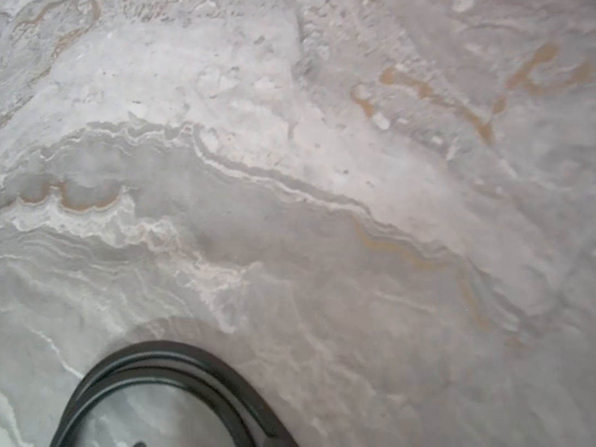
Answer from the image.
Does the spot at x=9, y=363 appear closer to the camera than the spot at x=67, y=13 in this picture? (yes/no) Yes
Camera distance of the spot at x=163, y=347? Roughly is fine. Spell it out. Eleven centimetres
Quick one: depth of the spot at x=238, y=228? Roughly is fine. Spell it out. Twelve centimetres
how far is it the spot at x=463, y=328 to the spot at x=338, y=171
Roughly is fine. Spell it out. Five centimetres
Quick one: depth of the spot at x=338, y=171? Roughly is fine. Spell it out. Twelve centimetres
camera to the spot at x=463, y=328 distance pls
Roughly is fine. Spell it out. Ten centimetres
